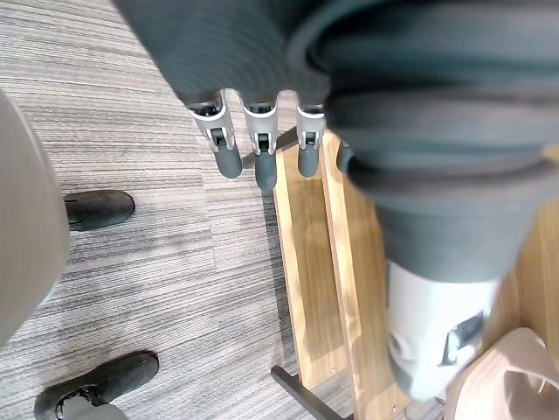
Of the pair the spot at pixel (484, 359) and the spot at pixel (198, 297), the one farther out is the spot at pixel (198, 297).
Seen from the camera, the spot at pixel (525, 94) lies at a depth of 3.8 cm.
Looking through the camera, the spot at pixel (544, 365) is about 29.5 cm away.
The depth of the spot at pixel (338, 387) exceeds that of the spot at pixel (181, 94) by 66.0 cm.
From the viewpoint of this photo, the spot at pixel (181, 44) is 5.9 cm away.
